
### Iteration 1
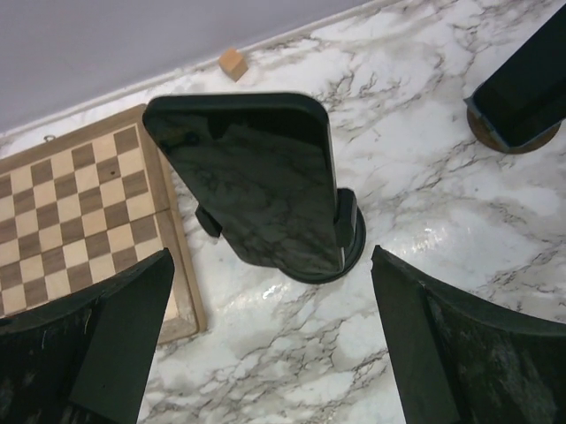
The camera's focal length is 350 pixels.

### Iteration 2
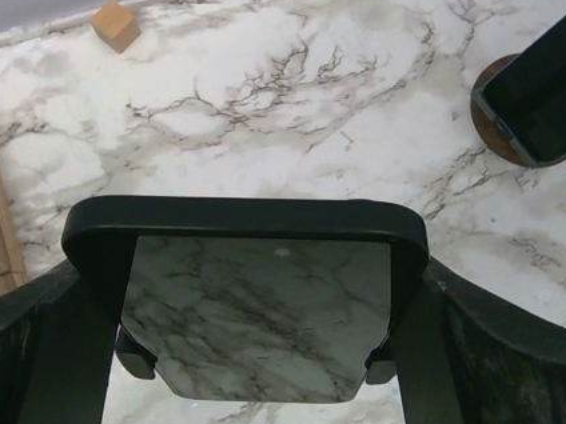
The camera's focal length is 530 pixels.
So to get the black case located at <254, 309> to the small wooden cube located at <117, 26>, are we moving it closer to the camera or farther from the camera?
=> farther
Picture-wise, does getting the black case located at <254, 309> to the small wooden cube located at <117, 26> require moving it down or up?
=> up
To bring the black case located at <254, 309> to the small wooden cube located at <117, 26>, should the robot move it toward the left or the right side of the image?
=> left
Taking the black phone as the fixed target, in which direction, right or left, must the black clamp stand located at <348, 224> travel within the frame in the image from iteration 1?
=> left
